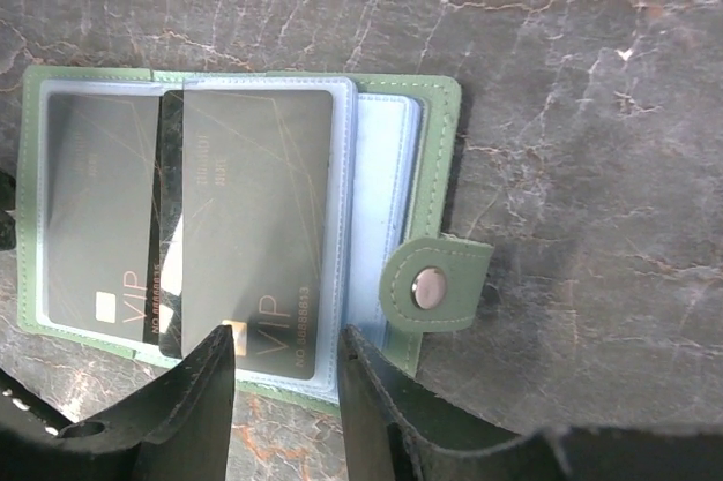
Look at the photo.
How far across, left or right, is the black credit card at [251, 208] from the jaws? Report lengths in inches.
left by 0.4 inches
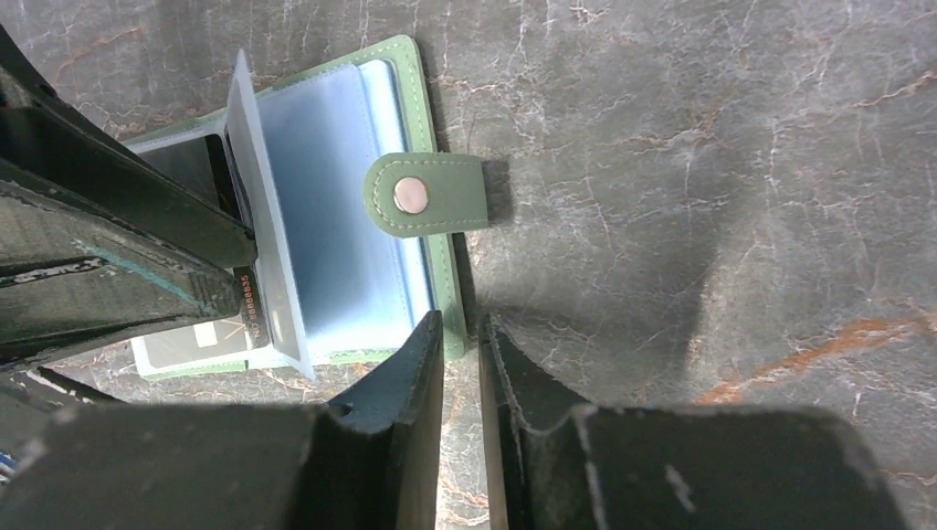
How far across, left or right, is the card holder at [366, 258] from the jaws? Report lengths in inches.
left by 1.3 inches
